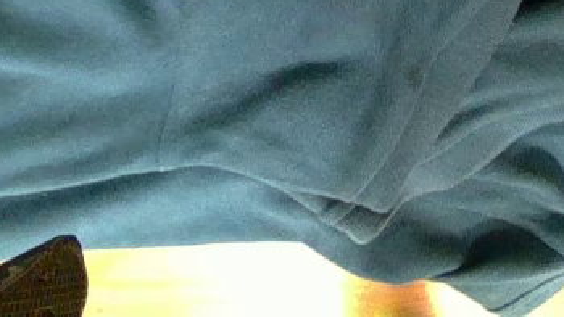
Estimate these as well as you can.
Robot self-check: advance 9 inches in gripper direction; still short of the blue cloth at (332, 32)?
No
